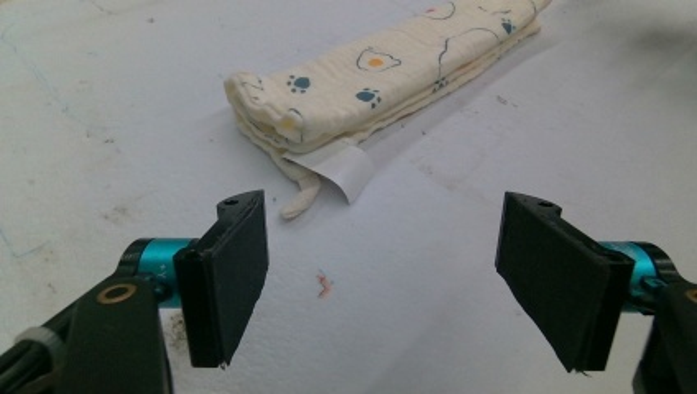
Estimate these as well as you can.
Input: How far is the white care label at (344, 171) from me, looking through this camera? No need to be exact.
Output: That's 7 in.
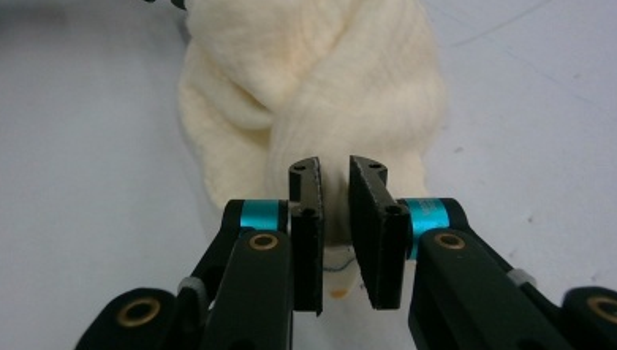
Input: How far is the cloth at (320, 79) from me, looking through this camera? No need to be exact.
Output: That's 6 in.
